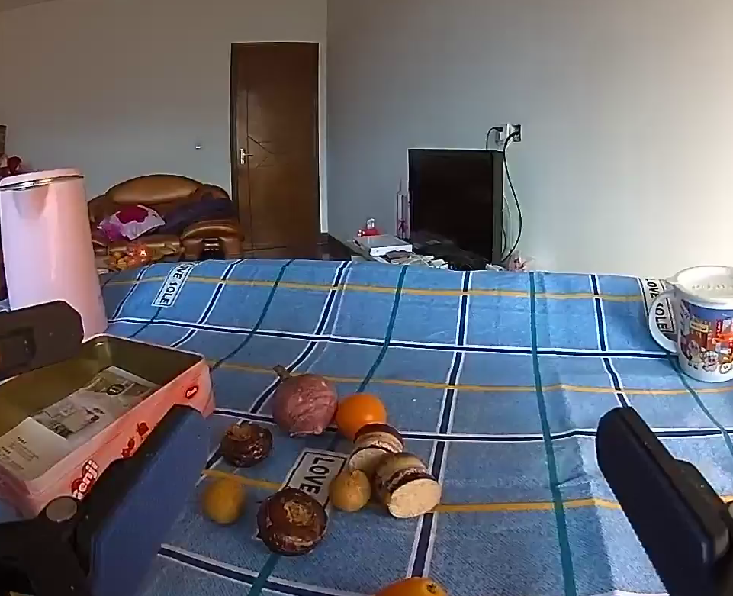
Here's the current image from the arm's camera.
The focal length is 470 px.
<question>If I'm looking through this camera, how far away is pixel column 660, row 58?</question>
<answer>1007 mm</answer>
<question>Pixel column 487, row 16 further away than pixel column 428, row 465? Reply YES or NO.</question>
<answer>YES</answer>
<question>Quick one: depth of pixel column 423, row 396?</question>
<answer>395 mm</answer>
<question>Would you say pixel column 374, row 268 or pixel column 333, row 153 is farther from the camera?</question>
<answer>pixel column 333, row 153</answer>
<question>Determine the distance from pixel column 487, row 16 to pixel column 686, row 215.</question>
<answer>1284 mm</answer>
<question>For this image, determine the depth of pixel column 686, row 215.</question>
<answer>1059 mm</answer>
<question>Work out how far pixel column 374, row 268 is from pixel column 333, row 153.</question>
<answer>3888 mm</answer>
